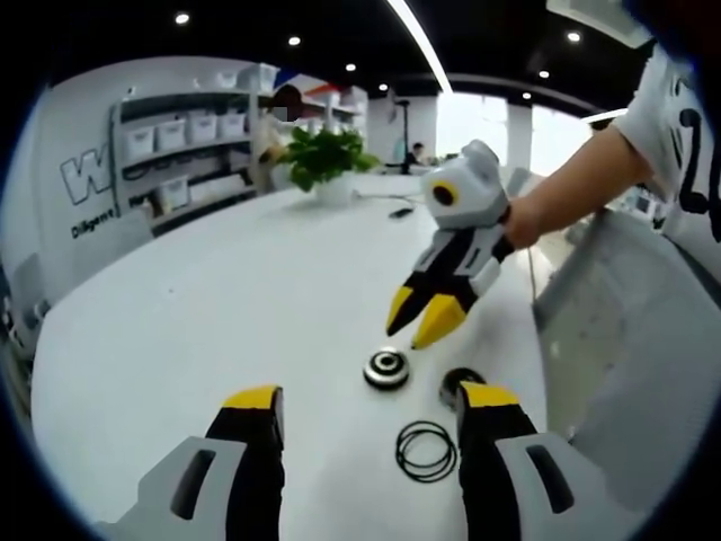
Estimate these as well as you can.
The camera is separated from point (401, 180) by 150 cm.
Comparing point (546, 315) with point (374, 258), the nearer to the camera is point (546, 315).
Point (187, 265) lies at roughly 45 cm from the camera.
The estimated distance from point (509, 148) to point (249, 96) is 470 cm.
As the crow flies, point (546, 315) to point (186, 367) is 49 cm.
